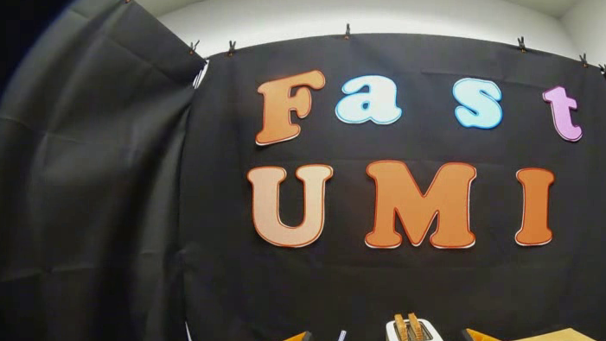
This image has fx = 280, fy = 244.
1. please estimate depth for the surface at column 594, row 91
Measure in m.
About 0.711 meters
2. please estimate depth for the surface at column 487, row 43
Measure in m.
About 0.885 meters
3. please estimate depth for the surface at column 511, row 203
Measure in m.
About 0.694 meters
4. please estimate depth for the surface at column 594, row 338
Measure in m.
About 0.425 meters
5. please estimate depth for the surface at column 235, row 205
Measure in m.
About 0.933 meters
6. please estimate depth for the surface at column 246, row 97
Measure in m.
About 1.048 meters
